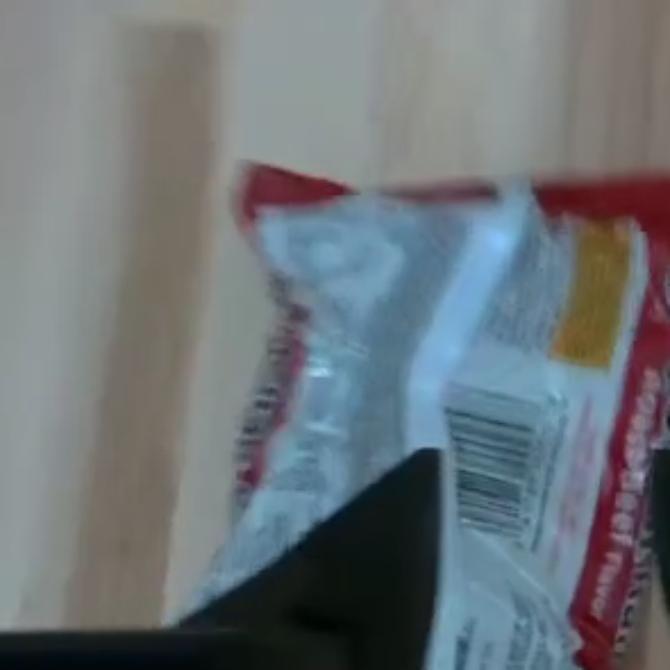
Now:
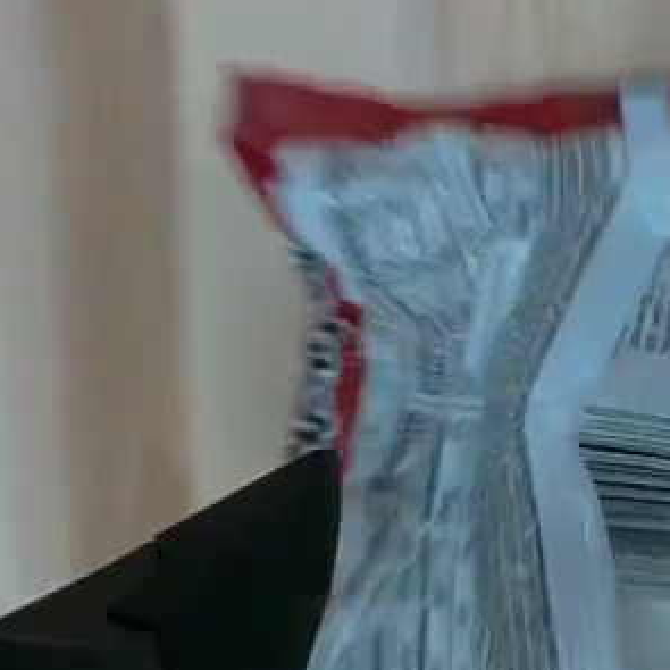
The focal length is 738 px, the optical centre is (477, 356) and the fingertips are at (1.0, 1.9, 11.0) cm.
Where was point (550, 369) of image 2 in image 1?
[425, 351]
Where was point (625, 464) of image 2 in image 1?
[477, 427]
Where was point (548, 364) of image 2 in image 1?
[423, 348]
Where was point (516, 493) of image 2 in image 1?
[394, 438]
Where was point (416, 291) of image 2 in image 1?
[342, 298]
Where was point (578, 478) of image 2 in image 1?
[440, 432]
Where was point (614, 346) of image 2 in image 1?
[471, 338]
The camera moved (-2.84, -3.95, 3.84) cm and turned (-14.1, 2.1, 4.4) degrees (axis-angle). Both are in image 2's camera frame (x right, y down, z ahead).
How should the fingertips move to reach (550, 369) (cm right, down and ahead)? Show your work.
Match in image 1: (425, 351)
Lens distortion: small
With the camera's turn undone = (425, 351) rotated by (14.1, -2.1, -4.4) degrees = (388, 170)
Parallax in y = 170 - 369 = -199 px
Pixels from centre = 170 - 356 = -186 px
Depth = (focal length * move down - pixels from centre * move ahead) / parallax = (738 * (-3.95) - (-186) * 3.84) / (-199) = (-2915.1 - (-714.24)) / (-199) = -2200.86 / (-199) = 11.1 cm
Right of the camera = (x - centre x) * depth / focal length = (550 - 477) * 11.1 / 738 = 1.1 cm
Down from the camera = (y - centre y) * depth / focal length = (369 - 356) * 11.1 / 738 = 0.2 cm
Offset = (right, down, depth) - fingertips = (1.1, 0.2, 11.1) - (1.0, 1.9, 11.0) = (0.1, -1.7, 0.1) cm
Between the fingers? maybe
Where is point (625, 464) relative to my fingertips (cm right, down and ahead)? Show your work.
Match in image 1: (477, 427)
Lens distortion: small
With the camera's turn undone = (477, 427) rotated by (14.1, -2.1, -4.4) degrees = (448, 245)
Parallax in y = 245 - 464 = -219 px
Pixels from centre = 245 - 356 = -111 px
Depth = (focal length * move down - pixels from centre * move ahead) / parallax = (738 * (-3.95) - (-111) * 3.84) / (-219) = (-2915.1 - (-426.24)) / (-219) = -2488.86 / (-219) = 11.4 cm
Right of the camera = (x - centre x) * depth / focal length = (625 - 477) * 11.4 / 738 = 2.3 cm
Down from the camera = (y - centre y) * depth / focal length = (464 - 356) * 11.4 / 738 = 1.7 cm
Offset = (right, down, depth) - fingertips = (2.3, 1.7, 11.4) - (1.0, 1.9, 11.0) = (1.3, -0.2, 0.4) cm
Between the fingers? maybe
